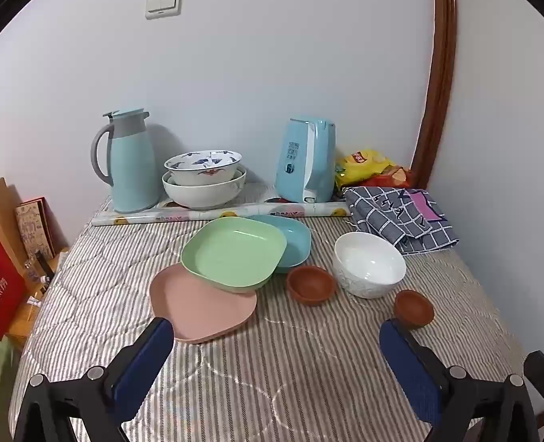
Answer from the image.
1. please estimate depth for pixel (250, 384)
24 cm.
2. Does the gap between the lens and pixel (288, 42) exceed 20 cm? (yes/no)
Yes.
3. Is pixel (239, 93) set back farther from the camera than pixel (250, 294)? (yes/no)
Yes.
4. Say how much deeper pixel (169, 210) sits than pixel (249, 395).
29 cm.
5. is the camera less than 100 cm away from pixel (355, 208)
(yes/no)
Yes.
